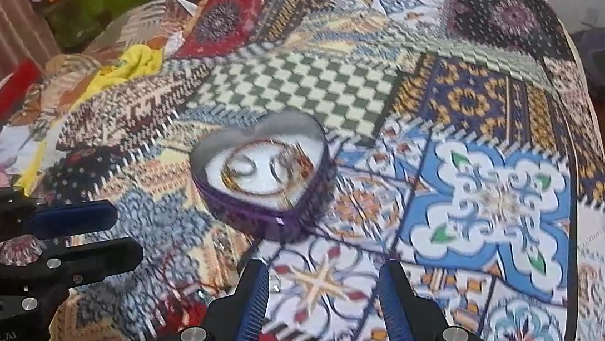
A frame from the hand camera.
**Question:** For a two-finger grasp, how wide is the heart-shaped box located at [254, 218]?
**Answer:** 8.9 centimetres

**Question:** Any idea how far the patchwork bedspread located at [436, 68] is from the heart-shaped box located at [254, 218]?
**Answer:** 25.2 centimetres

